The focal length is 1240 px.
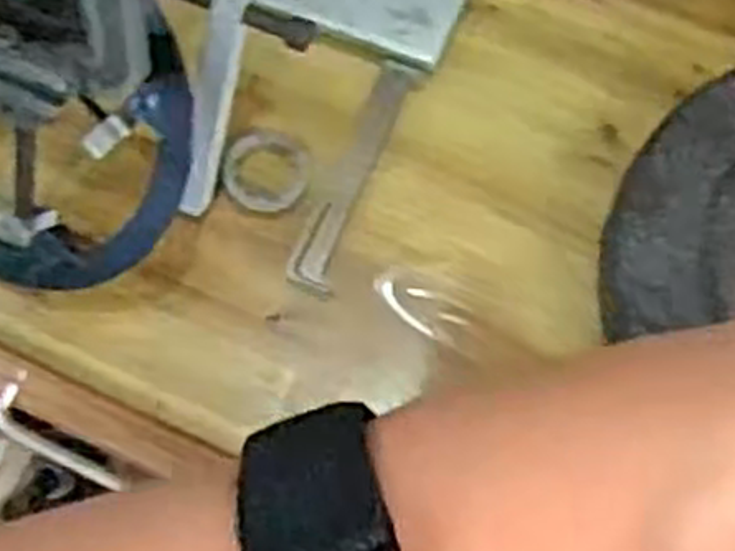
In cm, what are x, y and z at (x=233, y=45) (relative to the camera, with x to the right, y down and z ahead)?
(-6.3, -10.8, 57.6)

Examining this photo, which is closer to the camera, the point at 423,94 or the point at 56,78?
the point at 56,78

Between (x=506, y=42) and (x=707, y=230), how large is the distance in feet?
0.53

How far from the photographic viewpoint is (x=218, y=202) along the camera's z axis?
640 millimetres

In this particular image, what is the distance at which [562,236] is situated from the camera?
63.7cm

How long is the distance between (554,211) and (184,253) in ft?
0.62

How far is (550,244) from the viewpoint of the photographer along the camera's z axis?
635 millimetres

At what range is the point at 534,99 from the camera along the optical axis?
66.8 cm

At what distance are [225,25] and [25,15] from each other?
92mm

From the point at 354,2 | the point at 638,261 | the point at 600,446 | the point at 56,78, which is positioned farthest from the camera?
the point at 354,2

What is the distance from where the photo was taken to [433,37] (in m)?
0.67

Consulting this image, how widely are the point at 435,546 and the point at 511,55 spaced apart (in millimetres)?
518

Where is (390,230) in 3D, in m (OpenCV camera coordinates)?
(0.012, -0.023, 0.636)

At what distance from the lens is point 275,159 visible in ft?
2.14

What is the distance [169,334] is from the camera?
2.085ft

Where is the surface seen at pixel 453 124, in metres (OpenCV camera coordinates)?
(0.045, -0.080, 0.660)

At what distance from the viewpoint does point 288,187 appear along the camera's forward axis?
64.6 cm

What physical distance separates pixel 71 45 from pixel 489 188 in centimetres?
23.5

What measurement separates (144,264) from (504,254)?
0.18 metres

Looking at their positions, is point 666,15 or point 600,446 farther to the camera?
point 666,15

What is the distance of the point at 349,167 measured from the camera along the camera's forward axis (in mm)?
651

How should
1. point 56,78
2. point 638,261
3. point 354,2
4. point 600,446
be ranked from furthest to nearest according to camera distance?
point 354,2 → point 638,261 → point 56,78 → point 600,446

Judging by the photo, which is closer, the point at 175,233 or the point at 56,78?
the point at 56,78
